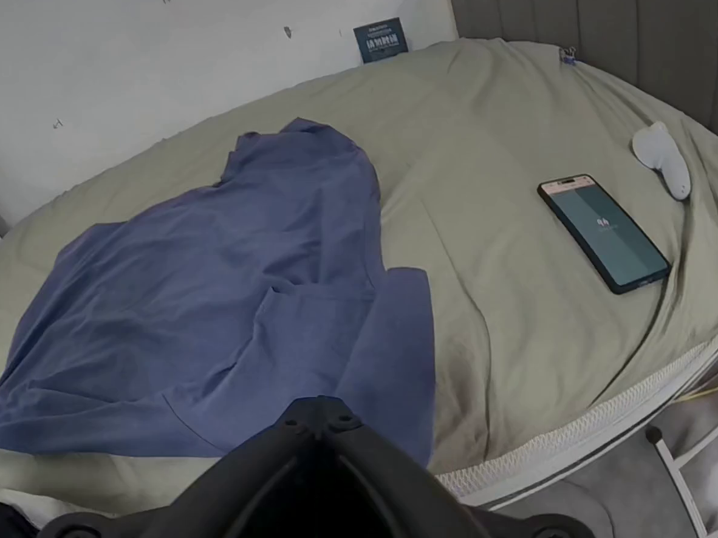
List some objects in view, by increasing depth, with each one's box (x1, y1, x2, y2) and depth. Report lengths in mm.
black smartphone: [538, 174, 670, 294]; 245 mm
dark blue box: [354, 18, 409, 64]; 1087 mm

